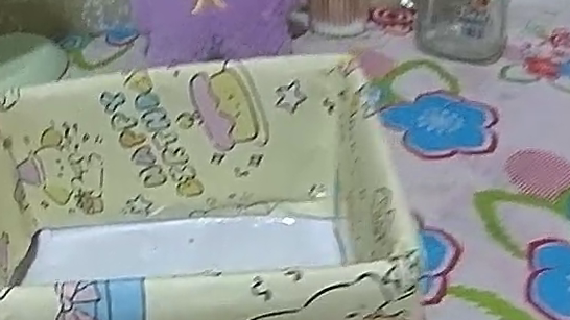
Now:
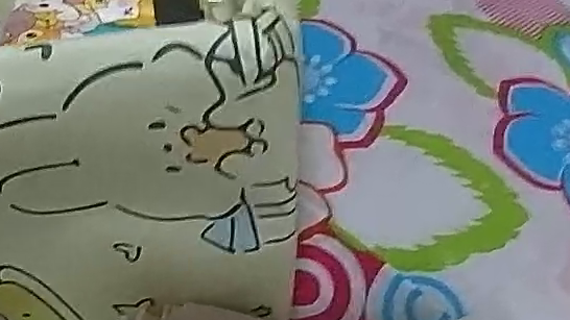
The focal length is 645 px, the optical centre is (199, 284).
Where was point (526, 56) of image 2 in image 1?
[547, 220]
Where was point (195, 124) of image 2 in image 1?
[372, 314]
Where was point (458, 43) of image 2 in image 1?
[497, 215]
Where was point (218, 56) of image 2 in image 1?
[389, 279]
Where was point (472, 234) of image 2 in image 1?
out of view
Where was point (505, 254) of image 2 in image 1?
out of view
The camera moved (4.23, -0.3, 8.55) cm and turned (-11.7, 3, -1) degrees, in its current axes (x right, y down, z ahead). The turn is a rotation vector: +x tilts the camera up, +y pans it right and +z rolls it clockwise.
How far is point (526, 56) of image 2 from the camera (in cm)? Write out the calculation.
In image 1: (547, 220)
Lens distortion: too large to triangulate
Estimated depth ≈ 23.4 cm
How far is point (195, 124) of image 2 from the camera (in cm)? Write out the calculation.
In image 1: (372, 314)
Lens distortion: small
Without the rotation = (372, 314) rotated by (11.7, -3, 1) degrees = (338, 185)
Parallax in x = 338 − 195 = 143 px
Pixels from centre = 338 − 199 = 139 px
Depth = (focal length × move right − pixels from centre × move ahead) ÷ parallax = (645 × 4.23 − 139 × 8.55) ÷ 143 = (2728.35 − 1188.45) ÷ 143 = 1539.9 ÷ 143 = 10.8 cm
